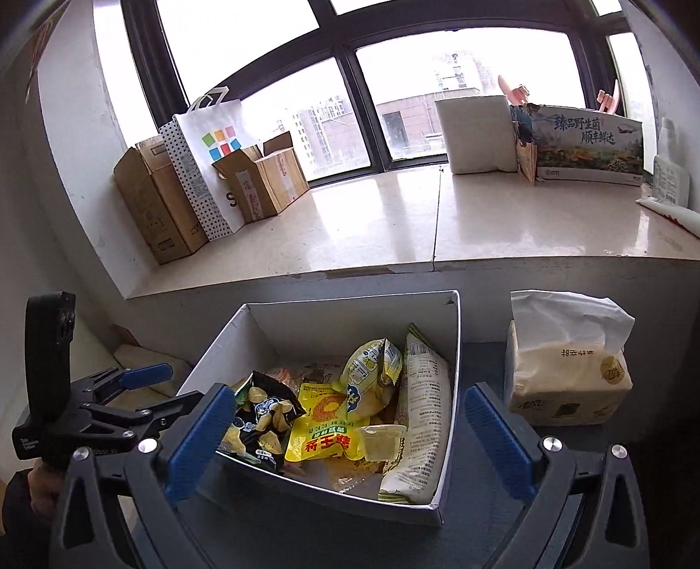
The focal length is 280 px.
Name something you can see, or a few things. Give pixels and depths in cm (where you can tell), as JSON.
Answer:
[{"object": "printed carton", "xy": [587, 143]}, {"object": "yellow packet", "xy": [325, 432], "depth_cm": 24.0}, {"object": "tissue pack", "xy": [573, 369], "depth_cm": 18.2}, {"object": "long white packet", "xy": [420, 414], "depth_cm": 22.6}, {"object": "white open box", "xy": [456, 355]}, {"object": "pale yellow bag", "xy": [375, 364], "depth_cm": 26.2}]

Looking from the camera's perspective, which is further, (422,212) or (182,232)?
(182,232)

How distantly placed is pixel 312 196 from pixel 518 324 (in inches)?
26.76

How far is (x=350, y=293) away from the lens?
366 mm

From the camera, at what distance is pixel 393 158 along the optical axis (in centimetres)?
78.4

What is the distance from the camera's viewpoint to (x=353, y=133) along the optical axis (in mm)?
769

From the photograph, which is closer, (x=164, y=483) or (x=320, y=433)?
(x=164, y=483)

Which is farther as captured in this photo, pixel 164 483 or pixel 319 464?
pixel 319 464

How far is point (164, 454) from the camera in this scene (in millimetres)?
57

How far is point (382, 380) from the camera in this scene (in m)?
0.259

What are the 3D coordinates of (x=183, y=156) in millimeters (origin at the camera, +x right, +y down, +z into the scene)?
(-451, -361, 605)

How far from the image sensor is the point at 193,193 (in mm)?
673

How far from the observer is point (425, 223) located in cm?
39.6

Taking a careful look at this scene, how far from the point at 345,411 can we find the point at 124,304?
88.1 cm

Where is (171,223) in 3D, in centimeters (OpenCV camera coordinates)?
(-51.0, -18.5, 66.7)

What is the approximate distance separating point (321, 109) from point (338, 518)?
956mm

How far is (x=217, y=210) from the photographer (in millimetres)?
689

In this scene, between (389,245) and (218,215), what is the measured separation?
0.569 meters
